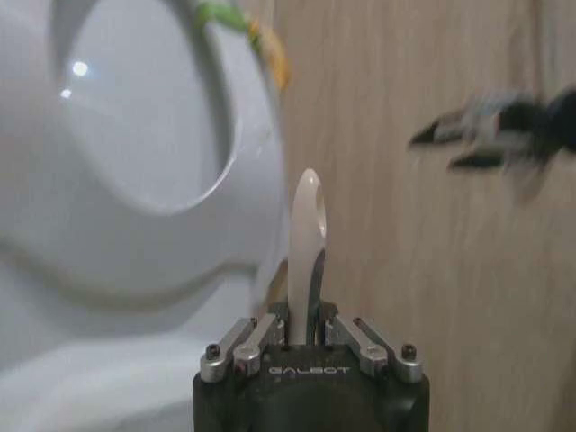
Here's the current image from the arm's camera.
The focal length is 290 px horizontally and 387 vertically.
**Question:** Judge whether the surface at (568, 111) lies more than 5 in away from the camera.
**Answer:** yes

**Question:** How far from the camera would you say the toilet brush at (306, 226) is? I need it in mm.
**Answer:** 166 mm

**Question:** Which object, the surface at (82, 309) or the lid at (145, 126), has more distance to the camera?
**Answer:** the lid at (145, 126)

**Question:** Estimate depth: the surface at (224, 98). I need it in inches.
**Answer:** 17.0 in

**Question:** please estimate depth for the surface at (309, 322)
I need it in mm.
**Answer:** 163 mm

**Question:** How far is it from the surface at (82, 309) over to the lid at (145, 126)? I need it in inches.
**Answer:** 7.4 in

